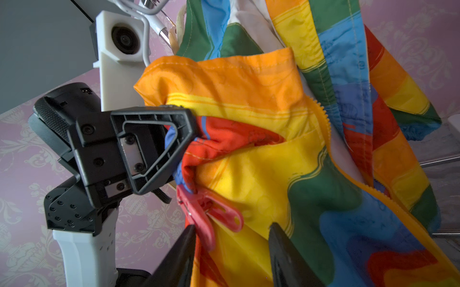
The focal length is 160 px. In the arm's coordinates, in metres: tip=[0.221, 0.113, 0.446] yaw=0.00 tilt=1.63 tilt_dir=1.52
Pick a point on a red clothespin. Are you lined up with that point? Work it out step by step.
Red clothespin: at (211, 211)
Where the gripper would land if lowered straight down: (231, 232)
Offset right in the picture ≈ -0.003 m
Offset up in the picture ≈ 0.007 m
Picture right, in the arm's axes = (cos(yaw), sin(yaw)) = (cos(0.00), sin(0.00)) = (1.000, 0.000)
Picture up, in the arm's axes = (-sin(yaw), cos(yaw)) = (0.000, 1.000)
Move = offset right × picture right + offset up × picture up = -0.003 × (1.000, 0.000) + 0.007 × (0.000, 1.000) = (-0.003, 0.007) m
Target = tip + move = (0.221, 0.113) + (-0.003, 0.007) = (0.218, 0.120) m
Length of the move = √((-0.003)² + 0.007²) = 0.008 m
Lined up (within 0.02 m)? 0.008 < 0.02, so yes
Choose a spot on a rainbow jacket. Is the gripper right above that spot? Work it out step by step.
Rainbow jacket: at (248, 153)
Where the gripper would land if lowered straight down: (231, 232)
Offset right in the picture ≈ 0.033 m
Offset up in the picture ≈ 0.021 m
Picture right, in the arm's axes = (cos(yaw), sin(yaw)) = (cos(0.00), sin(0.00)) = (1.000, 0.000)
Picture up, in the arm's axes = (-sin(yaw), cos(yaw)) = (0.000, 1.000)
Move = offset right × picture right + offset up × picture up = 0.033 × (1.000, 0.000) + 0.021 × (0.000, 1.000) = (0.033, 0.021) m
Target = tip + move = (0.221, 0.113) + (0.033, 0.021) = (0.254, 0.134) m
Length of the move = √(0.033² + 0.021²) = 0.039 m
Lined up (within 0.02 m)? 0.039 ≥ 0.02, so no
